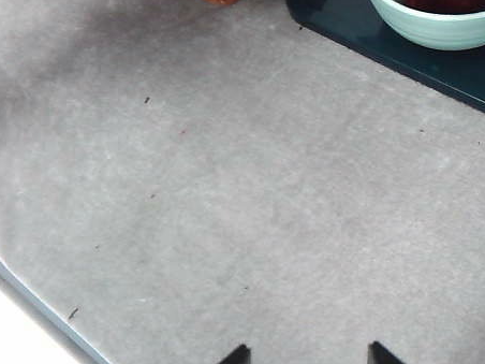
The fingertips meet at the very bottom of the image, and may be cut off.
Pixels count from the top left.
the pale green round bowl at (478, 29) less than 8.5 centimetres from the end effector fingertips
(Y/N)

N

